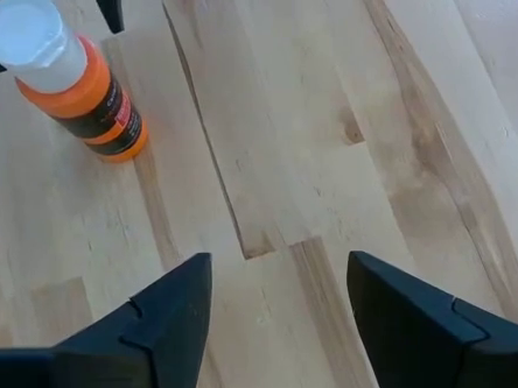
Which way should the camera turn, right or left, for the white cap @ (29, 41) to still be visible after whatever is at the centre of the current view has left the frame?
left
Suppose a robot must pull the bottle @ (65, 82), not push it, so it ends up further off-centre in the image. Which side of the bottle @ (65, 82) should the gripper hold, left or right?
left
